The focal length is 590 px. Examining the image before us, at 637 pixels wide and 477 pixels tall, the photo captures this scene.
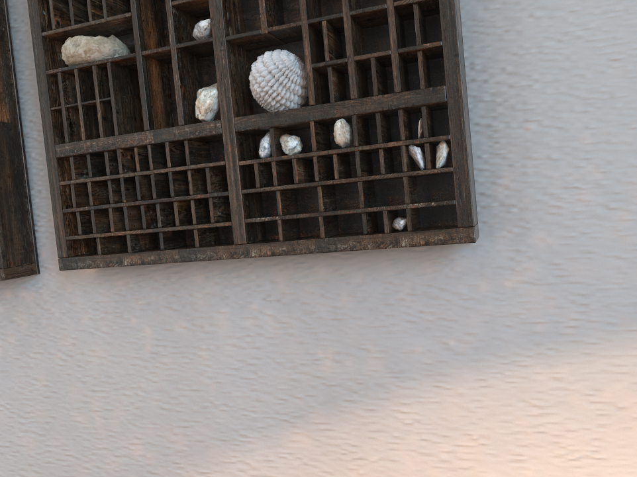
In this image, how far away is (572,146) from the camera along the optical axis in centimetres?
55

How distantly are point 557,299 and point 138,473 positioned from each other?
53 cm

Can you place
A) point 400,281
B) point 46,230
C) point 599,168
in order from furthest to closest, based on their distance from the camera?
point 46,230 > point 400,281 > point 599,168

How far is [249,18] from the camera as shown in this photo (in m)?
0.63

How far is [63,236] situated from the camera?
0.67m

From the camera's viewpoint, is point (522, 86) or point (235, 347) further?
point (235, 347)

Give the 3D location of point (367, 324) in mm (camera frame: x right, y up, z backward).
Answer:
(52, -91, -623)

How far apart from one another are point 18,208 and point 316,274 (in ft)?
1.28

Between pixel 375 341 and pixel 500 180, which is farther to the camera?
pixel 375 341

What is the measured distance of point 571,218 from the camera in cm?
56

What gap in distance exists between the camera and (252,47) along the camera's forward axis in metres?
0.62

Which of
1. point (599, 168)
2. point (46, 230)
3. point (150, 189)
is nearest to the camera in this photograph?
point (599, 168)

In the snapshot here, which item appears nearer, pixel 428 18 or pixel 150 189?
pixel 428 18

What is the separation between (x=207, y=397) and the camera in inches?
27.1

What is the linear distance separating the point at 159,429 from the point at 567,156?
1.80 feet

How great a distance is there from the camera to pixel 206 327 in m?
0.69

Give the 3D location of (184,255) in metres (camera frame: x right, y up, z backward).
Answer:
(-0.14, -0.02, -0.62)

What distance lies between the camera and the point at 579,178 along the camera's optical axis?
21.7 inches

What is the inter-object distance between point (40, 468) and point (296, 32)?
640 millimetres

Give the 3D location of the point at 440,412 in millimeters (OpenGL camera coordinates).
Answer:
(124, -178, -603)

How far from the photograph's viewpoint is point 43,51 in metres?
0.66

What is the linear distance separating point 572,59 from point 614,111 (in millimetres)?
63

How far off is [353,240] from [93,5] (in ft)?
1.28
